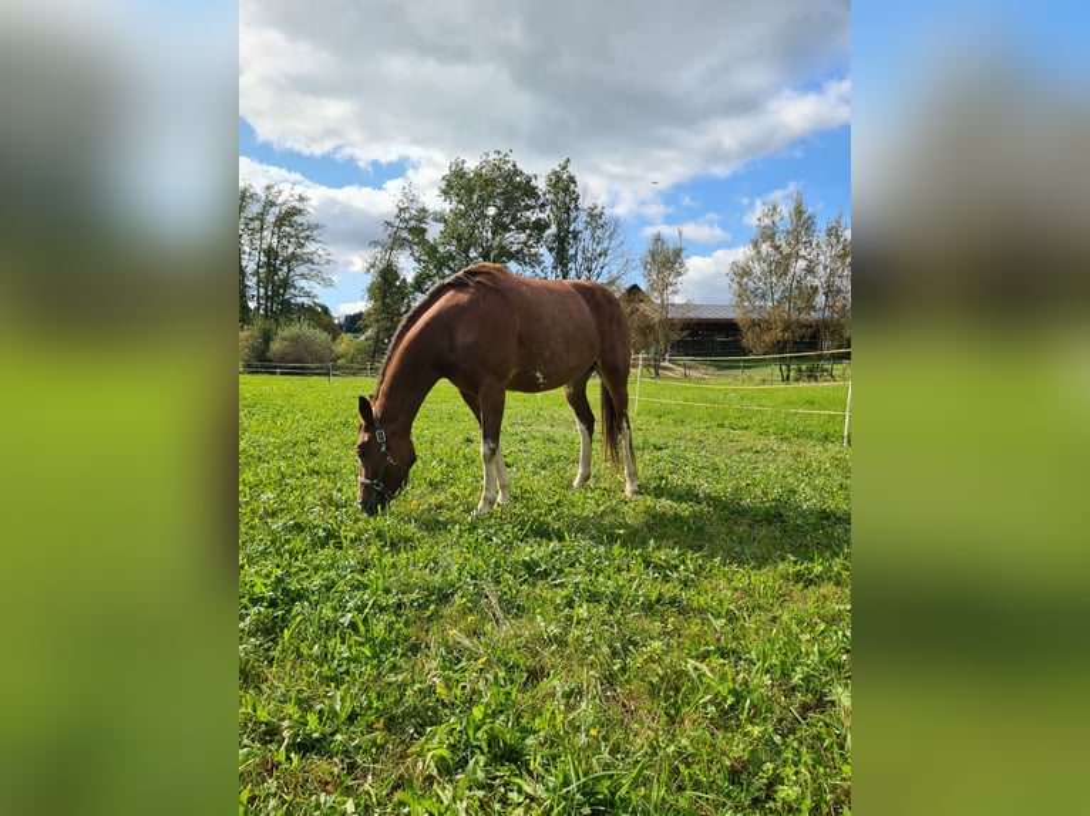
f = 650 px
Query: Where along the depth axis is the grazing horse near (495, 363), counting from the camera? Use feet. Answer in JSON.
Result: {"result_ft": 13.5}
